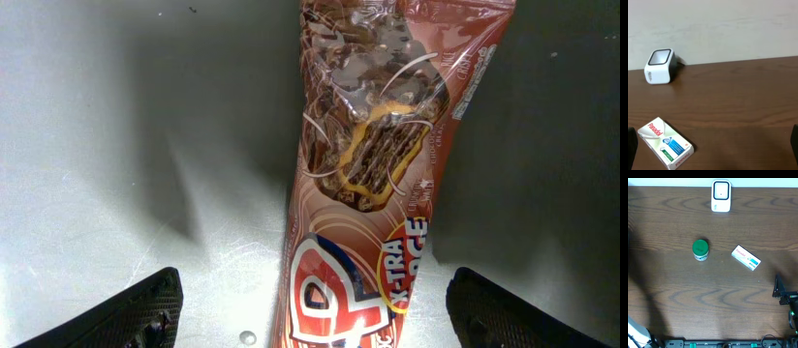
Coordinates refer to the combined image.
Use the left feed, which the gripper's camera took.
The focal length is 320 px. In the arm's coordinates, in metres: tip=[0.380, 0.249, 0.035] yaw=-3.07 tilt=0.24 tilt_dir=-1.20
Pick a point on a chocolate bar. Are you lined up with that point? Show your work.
Chocolate bar: pixel (368, 165)
Going straight down, the gripper lands at: (310, 285)
Gap right in the image ≈ 0.015 m
Gap up in the image ≈ 0.039 m
Image right, in the arm's axes = (cos(yaw), sin(yaw)) = (cos(-3.07), sin(-3.07)) = (-0.997, -0.072)
Image up, in the arm's axes = (-sin(yaw), cos(yaw)) = (0.072, -0.997)
Move = gap right * image right + gap up * image up = 0.015 * (-0.997, -0.072) + 0.039 * (0.072, -0.997) = (-0.012, -0.040) m
Target = tip + move = (0.380, 0.249) + (-0.012, -0.040) = (0.368, 0.209) m
Distance to move = sqrt((-0.012)^2 + (-0.040)^2) = 0.042 m
Lined up (within 0.02 m)? 0.042 >= 0.02, so no
